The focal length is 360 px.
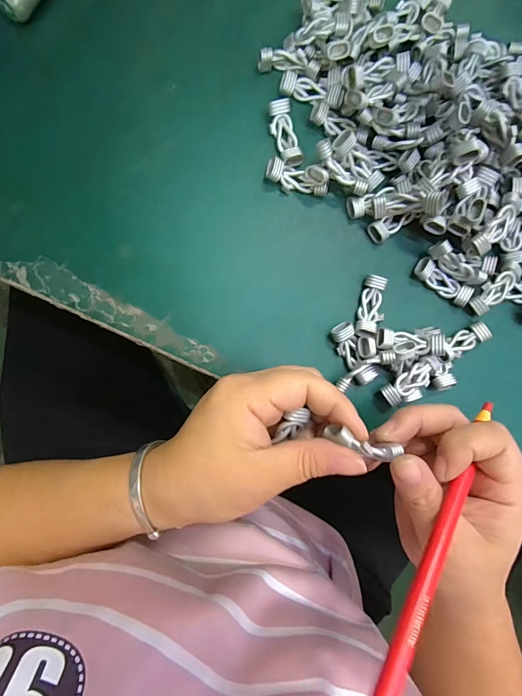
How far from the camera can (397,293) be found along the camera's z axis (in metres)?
0.26

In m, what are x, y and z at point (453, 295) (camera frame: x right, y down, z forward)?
(0.141, -0.038, 0.263)

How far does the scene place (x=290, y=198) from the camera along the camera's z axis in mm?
260

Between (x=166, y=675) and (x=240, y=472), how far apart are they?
91 millimetres

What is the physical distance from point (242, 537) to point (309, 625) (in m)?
0.07

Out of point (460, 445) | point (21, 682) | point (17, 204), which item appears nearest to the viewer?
point (21, 682)

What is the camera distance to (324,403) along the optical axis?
0.18 m

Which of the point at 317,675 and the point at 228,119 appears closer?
the point at 317,675

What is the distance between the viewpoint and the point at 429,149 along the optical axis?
0.25 meters

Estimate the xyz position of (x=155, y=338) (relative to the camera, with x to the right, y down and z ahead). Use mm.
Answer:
(-72, -7, 245)

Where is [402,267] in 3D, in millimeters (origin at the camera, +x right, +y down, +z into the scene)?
(104, -59, 264)

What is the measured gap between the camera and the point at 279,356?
0.26 m

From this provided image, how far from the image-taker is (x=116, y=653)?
15.0 centimetres

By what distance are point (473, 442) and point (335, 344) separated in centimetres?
10.4

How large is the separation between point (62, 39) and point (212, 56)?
0.10 m

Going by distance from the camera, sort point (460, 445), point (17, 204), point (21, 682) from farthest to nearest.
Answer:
point (17, 204) → point (460, 445) → point (21, 682)

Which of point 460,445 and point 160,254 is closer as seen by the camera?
point 460,445

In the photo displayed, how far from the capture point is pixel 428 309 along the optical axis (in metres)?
0.27

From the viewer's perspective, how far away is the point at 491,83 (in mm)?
261

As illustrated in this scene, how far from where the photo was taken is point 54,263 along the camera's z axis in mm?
240

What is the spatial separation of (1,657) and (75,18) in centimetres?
36.6

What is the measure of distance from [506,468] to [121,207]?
0.28 metres

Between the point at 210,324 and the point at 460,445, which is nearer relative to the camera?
the point at 460,445
